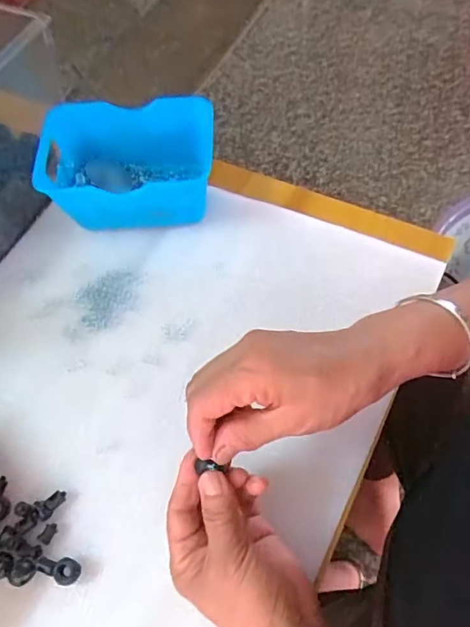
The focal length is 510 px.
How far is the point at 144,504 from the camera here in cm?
37.2

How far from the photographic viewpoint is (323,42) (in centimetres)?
134.5

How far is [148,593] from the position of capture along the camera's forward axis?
343 millimetres

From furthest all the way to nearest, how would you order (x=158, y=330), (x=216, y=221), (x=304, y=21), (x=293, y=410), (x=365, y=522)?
(x=304, y=21)
(x=365, y=522)
(x=216, y=221)
(x=158, y=330)
(x=293, y=410)

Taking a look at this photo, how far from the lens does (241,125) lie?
4.062ft

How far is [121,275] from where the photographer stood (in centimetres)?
46.8

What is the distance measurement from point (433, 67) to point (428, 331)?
1227mm

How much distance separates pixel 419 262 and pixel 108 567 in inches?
13.82

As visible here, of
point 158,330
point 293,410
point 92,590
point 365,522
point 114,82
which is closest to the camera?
point 293,410

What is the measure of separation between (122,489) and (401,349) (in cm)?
22.9

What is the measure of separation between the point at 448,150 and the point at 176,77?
0.766 meters

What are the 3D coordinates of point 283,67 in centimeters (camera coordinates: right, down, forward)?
(12.4, -60.9, 132.7)

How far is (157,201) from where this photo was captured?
467 millimetres

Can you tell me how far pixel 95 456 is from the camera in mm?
385

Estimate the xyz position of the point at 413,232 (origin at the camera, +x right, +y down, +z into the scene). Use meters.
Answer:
(0.173, -0.077, 0.489)

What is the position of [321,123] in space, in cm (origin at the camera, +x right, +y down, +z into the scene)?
(20.7, -44.6, 123.9)

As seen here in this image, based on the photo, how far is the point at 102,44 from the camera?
56.50 inches

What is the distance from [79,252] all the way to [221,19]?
4.237ft

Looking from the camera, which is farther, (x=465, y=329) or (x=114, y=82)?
(x=114, y=82)

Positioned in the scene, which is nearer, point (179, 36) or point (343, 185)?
point (343, 185)

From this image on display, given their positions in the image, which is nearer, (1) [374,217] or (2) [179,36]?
(1) [374,217]

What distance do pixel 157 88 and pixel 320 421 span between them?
1440mm

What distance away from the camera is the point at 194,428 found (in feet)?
0.950
